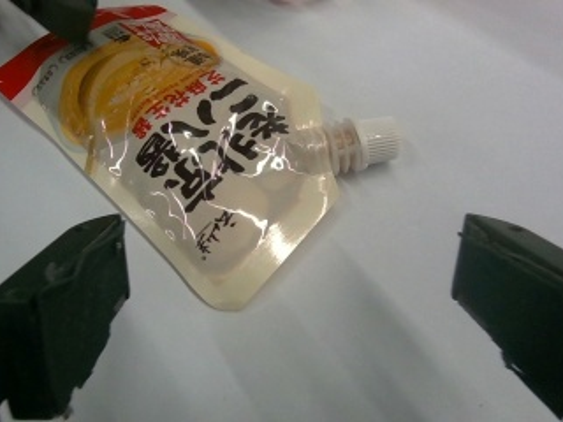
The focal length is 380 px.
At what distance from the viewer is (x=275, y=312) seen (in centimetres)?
12.9

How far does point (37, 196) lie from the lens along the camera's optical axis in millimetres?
150

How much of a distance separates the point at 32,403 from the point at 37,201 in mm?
112

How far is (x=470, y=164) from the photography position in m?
0.160

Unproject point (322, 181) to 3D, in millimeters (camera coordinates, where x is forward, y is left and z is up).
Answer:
(149, -16, 11)

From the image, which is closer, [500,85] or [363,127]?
[363,127]

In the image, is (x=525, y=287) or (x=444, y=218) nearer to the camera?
(x=525, y=287)

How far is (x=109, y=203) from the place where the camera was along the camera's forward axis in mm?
149

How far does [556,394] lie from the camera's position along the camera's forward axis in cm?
6.8

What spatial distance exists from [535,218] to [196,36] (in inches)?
6.59

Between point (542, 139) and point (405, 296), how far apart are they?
3.81 inches

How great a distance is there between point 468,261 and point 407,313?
48mm

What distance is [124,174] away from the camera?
0.471ft

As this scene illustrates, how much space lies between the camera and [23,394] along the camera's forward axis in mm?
59

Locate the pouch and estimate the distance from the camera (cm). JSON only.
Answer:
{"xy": [187, 167], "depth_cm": 13.9}

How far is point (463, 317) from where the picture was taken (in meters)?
0.129

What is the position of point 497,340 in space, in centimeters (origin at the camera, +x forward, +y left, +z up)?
(8.1, -4.4, -2.7)

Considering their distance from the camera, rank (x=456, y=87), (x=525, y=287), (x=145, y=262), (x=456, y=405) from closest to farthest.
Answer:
(x=525, y=287) → (x=456, y=405) → (x=145, y=262) → (x=456, y=87)
